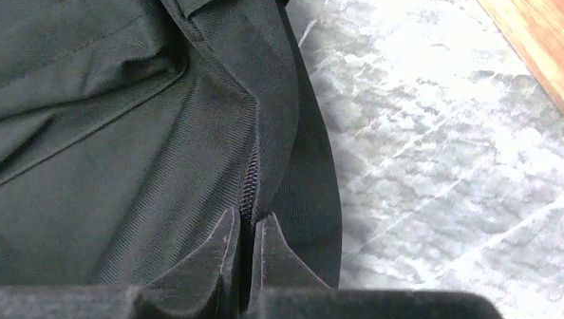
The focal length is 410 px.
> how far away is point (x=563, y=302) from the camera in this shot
about 24.0 cm
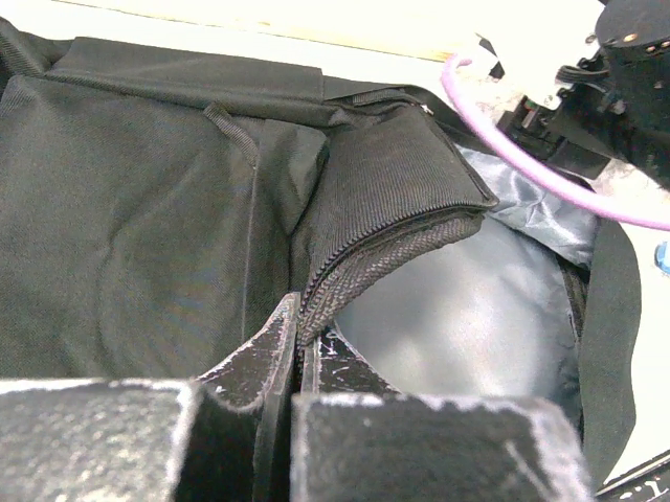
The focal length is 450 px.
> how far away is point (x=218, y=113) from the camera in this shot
about 29.4 cm
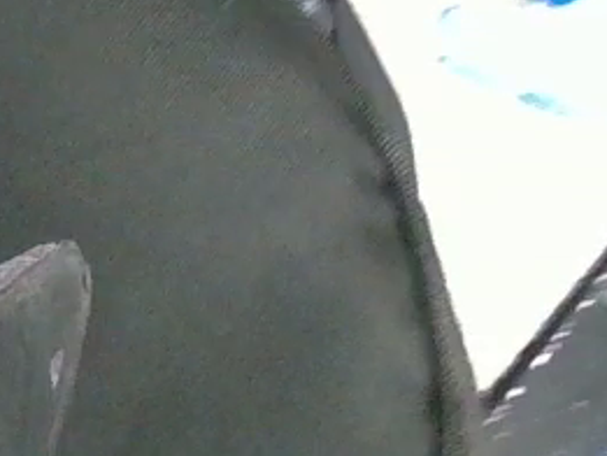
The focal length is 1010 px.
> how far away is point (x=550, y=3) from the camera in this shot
about 42.1 cm
